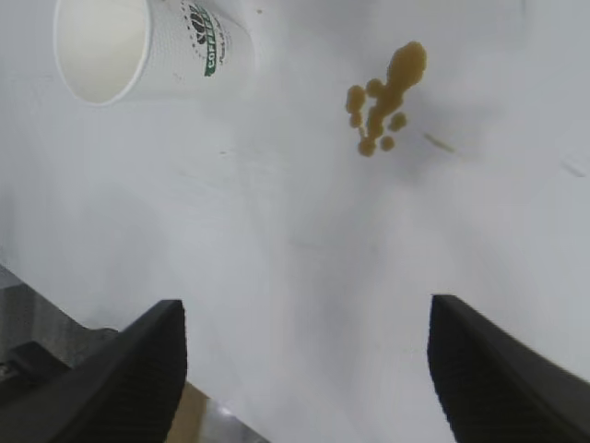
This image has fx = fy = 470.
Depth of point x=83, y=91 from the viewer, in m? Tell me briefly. Point x=83, y=91 appears at a camera distance of 0.258m.
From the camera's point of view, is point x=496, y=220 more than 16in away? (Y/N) N.
